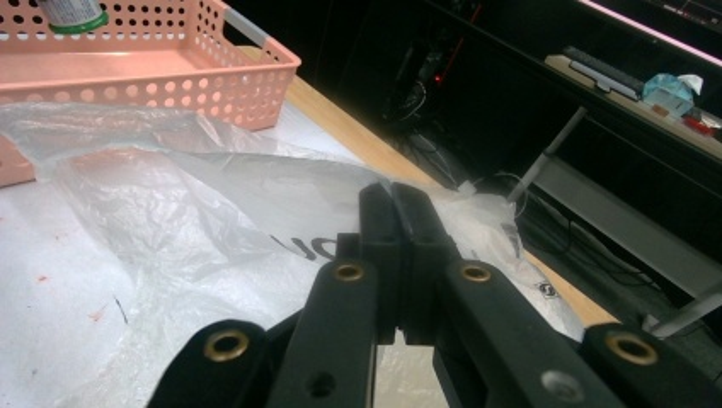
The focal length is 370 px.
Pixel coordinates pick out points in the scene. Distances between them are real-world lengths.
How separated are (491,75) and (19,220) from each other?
182.2 centimetres

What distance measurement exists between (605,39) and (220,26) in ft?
5.22

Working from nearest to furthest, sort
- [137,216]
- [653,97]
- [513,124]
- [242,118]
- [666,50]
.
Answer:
[137,216] → [242,118] → [653,97] → [666,50] → [513,124]

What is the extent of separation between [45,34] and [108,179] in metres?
0.24

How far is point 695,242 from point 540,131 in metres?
0.66

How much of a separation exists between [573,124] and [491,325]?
1.57 m

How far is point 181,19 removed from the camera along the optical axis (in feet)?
1.56

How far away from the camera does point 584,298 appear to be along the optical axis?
42.0 cm

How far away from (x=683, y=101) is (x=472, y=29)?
58.9cm

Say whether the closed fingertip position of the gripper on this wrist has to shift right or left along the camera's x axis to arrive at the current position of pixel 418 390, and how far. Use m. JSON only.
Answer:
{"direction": "right", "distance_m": 0.030}

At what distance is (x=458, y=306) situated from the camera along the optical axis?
6.4cm

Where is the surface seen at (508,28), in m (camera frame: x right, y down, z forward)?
(0.705, -0.839, 1.754)

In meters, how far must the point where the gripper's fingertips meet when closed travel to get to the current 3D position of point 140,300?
0.20

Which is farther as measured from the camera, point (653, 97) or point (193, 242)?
point (653, 97)

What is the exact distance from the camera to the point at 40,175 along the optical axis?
27.2 cm

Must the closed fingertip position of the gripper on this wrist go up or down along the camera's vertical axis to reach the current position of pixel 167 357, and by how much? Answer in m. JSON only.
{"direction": "down", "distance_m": 0.085}

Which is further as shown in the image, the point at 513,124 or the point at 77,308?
the point at 513,124

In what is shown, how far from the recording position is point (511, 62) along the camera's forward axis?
0.97m

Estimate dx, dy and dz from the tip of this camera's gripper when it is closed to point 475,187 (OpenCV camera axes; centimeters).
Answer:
(55.7, -8.5, 170.0)

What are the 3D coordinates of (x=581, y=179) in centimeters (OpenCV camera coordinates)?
(88.3, -9.8, 147.0)

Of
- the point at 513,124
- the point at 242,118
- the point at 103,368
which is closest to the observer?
the point at 103,368

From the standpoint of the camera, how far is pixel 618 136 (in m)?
1.33

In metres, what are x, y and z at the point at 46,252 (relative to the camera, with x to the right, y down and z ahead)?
(-0.205, 0.032, 0.240)

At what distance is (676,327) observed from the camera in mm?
1338

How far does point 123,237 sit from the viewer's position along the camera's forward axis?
26.4 centimetres

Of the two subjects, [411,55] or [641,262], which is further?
[411,55]

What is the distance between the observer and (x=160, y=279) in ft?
0.83
